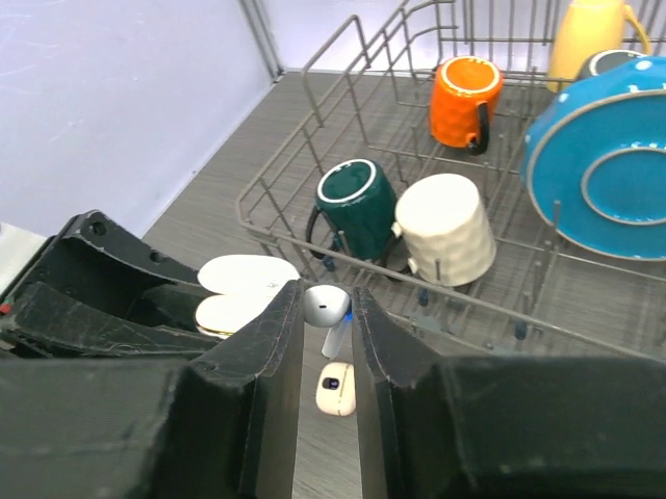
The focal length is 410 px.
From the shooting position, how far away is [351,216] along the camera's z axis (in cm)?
42.8

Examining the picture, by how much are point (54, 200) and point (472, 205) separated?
1.963 feet

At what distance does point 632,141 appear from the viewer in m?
0.31

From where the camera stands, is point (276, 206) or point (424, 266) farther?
point (276, 206)

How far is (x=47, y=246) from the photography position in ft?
0.65

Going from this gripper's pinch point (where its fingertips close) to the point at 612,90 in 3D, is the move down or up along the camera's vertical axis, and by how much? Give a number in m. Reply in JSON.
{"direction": "up", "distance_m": 0.134}

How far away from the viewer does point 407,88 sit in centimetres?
71.3

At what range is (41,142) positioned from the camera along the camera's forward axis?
1.882ft

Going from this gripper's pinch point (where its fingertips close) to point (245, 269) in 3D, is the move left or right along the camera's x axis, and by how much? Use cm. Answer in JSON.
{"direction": "left", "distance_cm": 4.2}

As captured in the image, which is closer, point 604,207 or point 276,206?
point 604,207

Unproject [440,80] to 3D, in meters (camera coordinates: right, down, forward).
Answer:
(0.132, -0.210, 0.505)

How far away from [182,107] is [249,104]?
181mm

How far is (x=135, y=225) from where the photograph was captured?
73.8cm

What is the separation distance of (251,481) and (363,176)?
0.39 meters

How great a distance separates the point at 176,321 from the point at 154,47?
24.51 inches

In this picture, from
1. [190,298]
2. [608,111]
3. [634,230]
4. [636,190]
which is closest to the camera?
[190,298]

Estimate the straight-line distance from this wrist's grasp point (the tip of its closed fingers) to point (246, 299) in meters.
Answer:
0.07

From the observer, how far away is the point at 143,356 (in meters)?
0.19

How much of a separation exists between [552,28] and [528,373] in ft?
2.32

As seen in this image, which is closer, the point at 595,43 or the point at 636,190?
the point at 636,190

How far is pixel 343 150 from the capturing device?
2.184 feet

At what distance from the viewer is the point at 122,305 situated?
0.721ft

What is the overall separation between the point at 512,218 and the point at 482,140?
10.4 centimetres

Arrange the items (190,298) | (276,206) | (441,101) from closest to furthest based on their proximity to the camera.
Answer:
1. (190,298)
2. (276,206)
3. (441,101)

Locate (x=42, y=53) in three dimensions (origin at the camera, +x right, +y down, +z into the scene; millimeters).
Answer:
(-398, -267, 549)

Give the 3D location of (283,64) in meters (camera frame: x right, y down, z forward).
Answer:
(-0.116, -0.418, 0.919)

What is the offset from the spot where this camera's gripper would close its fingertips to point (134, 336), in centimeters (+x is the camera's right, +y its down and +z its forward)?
(-9.1, 2.3, 4.1)
